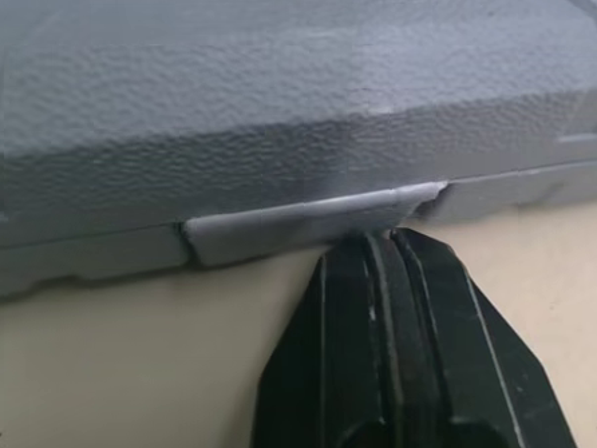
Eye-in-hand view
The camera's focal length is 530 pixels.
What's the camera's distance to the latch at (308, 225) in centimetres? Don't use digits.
eight centimetres
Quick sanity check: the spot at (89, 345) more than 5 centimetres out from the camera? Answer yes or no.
yes
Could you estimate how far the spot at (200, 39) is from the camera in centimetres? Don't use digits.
six centimetres
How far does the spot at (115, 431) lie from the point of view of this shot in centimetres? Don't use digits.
nine centimetres
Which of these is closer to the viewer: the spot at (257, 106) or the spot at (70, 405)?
the spot at (257, 106)
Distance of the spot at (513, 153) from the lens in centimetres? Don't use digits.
eight centimetres
